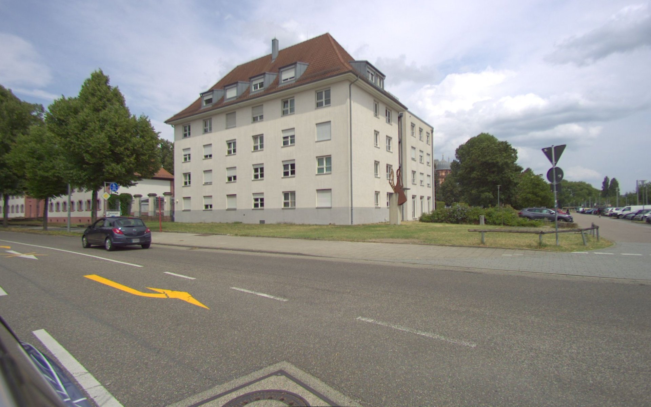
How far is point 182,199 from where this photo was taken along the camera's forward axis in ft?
127

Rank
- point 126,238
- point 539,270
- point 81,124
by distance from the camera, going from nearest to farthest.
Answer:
point 539,270 → point 126,238 → point 81,124

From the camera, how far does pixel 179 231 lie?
84.4 feet

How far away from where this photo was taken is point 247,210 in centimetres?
3260

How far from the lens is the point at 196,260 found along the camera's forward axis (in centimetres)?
1118

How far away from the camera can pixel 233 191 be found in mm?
33839

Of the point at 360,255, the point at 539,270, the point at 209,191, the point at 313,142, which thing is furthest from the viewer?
the point at 209,191

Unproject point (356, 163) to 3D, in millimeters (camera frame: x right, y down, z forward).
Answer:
(2932, -3073, 27573)

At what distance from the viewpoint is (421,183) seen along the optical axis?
42075 millimetres

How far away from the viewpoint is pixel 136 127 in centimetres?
2398

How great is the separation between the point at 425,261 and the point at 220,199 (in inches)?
1110

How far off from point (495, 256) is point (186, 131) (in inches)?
1420

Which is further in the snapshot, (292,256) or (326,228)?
(326,228)

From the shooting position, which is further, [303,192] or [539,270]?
[303,192]

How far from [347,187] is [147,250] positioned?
15.3 meters

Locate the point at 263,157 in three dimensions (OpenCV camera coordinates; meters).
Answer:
(-5.25, -4.01, 31.50)

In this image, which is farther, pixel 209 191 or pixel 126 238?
pixel 209 191

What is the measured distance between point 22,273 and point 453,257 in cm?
1197

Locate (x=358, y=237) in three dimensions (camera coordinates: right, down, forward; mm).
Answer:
(1856, 1681, 16696)

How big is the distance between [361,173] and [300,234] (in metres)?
10.7

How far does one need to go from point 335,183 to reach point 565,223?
708 inches

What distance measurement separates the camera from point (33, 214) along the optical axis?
2637 inches

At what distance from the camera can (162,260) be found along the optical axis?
1123 cm
